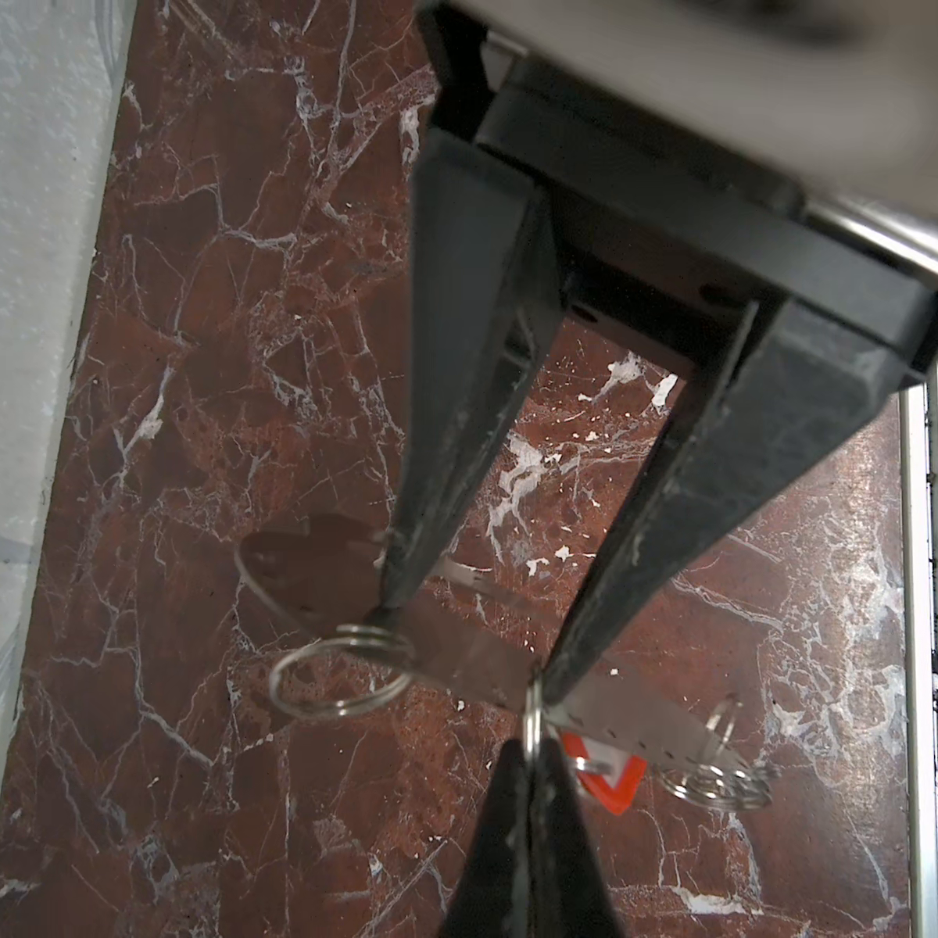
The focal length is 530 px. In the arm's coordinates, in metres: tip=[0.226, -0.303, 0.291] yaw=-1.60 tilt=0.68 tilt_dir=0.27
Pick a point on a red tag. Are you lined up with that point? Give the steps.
Red tag: at (618, 796)
Where the gripper would land if lowered vertically: (625, 621)
Gap right in the picture ≈ 0.013 m
Gap up in the picture ≈ -0.014 m
Picture right, in the arm's axes = (cos(yaw), sin(yaw)) = (cos(-1.60), sin(-1.60)) = (-0.029, -1.000)
Picture up, in the arm's axes = (-sin(yaw), cos(yaw)) = (1.000, -0.029)
Move = gap right · picture right + gap up · picture up = 0.013 · (-0.029, -1.000) + (-0.014) · (1.000, -0.029) = (-0.014, -0.013) m
New position = tip + move = (0.226, -0.303) + (-0.014, -0.013) = (0.212, -0.316) m
Distance to move = √((-0.014)² + (-0.013)²) = 0.019 m
Lined up (within 0.02 m)? 0.019 < 0.02, so yes
